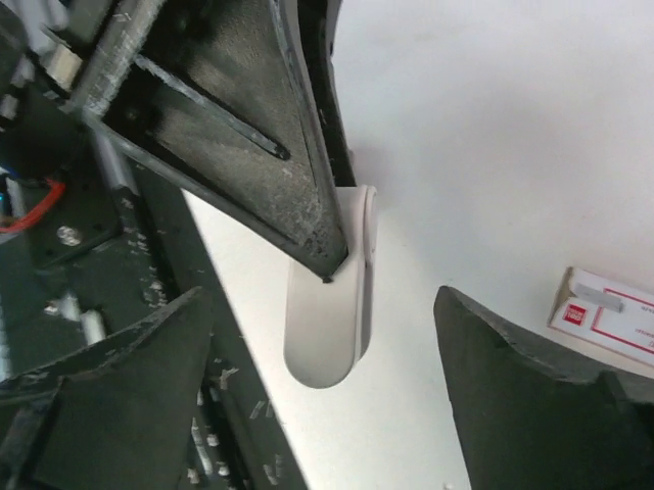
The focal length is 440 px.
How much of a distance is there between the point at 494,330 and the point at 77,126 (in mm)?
356

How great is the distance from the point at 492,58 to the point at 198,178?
0.290 meters

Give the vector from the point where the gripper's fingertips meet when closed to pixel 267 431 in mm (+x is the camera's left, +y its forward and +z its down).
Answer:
(37, 129, 101)

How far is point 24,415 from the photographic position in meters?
0.056

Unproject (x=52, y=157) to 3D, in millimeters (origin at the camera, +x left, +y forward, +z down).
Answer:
(208, 331, -66)

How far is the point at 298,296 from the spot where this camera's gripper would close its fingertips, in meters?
0.014

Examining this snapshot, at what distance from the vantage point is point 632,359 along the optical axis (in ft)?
0.800

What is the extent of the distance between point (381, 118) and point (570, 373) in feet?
0.917

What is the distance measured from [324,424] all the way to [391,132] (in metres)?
0.207

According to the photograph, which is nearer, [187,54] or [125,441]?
[125,441]

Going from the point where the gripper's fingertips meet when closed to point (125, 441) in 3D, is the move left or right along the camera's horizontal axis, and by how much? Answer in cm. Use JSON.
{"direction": "left", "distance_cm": 3.8}

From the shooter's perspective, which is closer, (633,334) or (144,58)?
(144,58)

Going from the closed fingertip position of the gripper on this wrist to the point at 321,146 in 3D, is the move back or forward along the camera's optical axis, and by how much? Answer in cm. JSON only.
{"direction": "back", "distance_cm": 2.0}

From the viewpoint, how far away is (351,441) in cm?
25.3

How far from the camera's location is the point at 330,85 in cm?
16.4

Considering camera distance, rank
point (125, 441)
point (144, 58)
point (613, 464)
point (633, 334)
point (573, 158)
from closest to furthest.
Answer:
point (613, 464) < point (125, 441) < point (144, 58) < point (633, 334) < point (573, 158)

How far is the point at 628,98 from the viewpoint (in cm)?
30.4

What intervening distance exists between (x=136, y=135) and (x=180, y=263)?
21.0 centimetres

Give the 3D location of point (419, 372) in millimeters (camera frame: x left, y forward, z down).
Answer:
(-55, 261, 76)

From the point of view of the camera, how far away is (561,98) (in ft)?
1.026

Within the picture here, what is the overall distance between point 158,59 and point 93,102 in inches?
0.85

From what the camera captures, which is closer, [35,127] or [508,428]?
[508,428]

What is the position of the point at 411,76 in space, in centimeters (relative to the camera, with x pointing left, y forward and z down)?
(-6.6, 34.2, -13.2)

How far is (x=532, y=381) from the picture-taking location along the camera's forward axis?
0.263ft

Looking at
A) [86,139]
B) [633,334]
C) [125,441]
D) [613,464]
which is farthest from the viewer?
[86,139]

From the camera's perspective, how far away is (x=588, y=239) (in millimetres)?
273

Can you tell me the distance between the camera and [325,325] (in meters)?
0.133
